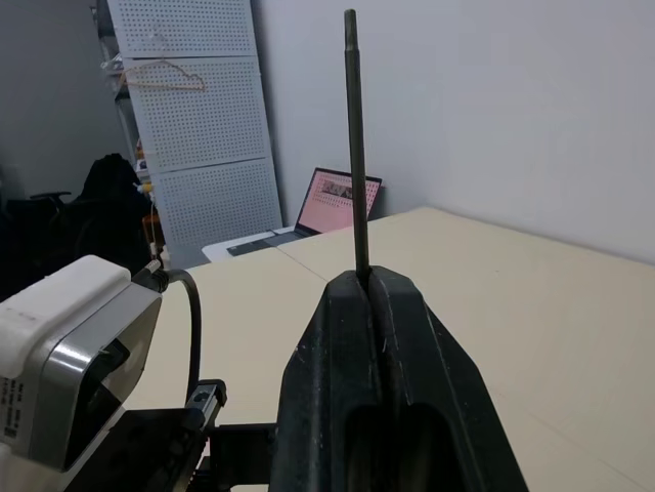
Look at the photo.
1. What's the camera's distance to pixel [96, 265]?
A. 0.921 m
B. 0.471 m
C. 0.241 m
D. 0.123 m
D
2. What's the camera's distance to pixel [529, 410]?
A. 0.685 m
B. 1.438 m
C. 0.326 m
C
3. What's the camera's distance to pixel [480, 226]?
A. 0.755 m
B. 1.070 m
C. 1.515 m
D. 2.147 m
A
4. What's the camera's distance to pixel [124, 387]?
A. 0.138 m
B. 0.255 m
A
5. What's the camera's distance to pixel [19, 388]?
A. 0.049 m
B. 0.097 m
B
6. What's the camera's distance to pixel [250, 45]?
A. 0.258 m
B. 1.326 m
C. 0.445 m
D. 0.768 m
B
